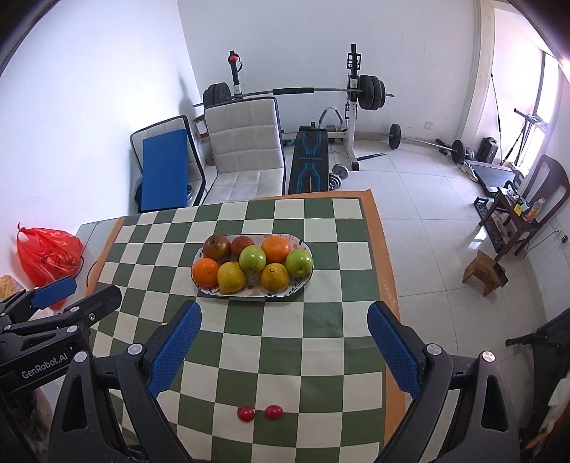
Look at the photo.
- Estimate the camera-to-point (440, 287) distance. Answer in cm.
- 108.9 centimetres.
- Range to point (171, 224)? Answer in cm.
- 60.0 centimetres.
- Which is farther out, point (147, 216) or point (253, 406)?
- Point (147, 216).
